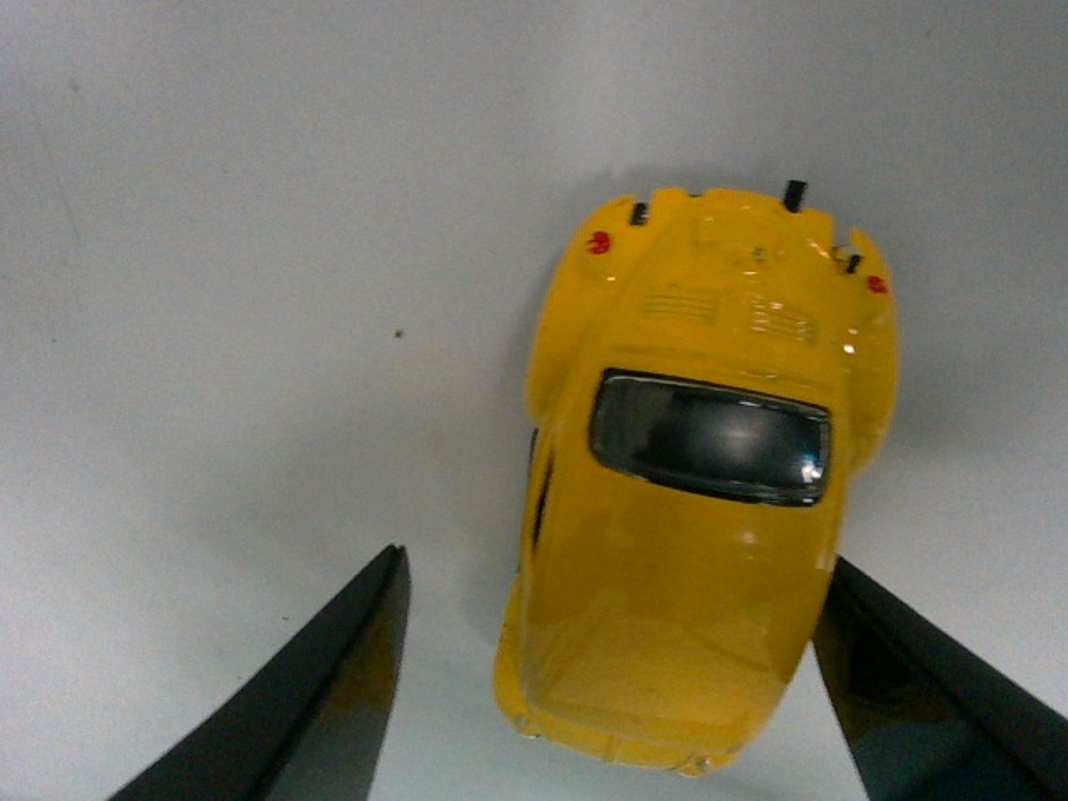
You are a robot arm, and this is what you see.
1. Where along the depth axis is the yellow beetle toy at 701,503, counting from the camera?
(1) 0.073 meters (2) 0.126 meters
(1) 0.073 meters
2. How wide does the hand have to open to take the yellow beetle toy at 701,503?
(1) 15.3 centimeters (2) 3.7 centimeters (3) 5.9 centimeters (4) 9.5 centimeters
(2) 3.7 centimeters
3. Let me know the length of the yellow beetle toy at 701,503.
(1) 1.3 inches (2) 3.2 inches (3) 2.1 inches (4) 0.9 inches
(2) 3.2 inches
